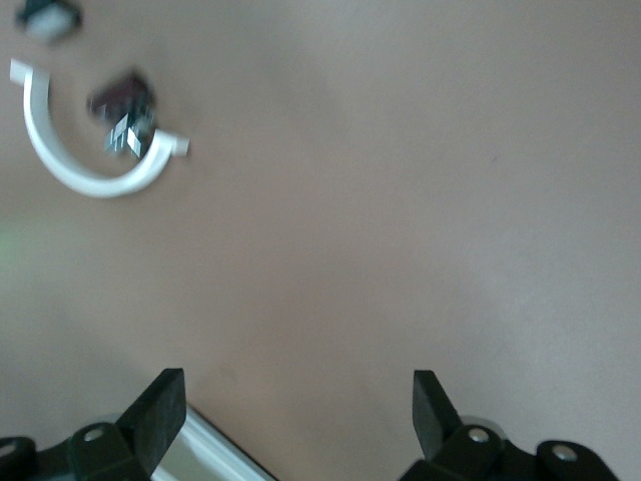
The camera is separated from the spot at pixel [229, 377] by 47.5 centimetres.
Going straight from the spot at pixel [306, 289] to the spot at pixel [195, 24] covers 28.7 centimetres.
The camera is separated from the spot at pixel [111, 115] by 38.9 centimetres.
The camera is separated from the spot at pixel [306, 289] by 42.5 centimetres.
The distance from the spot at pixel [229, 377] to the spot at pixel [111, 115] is 32.1 centimetres.
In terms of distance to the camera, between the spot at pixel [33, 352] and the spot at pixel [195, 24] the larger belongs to the spot at pixel [33, 352].
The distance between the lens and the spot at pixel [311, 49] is 36.0 centimetres.
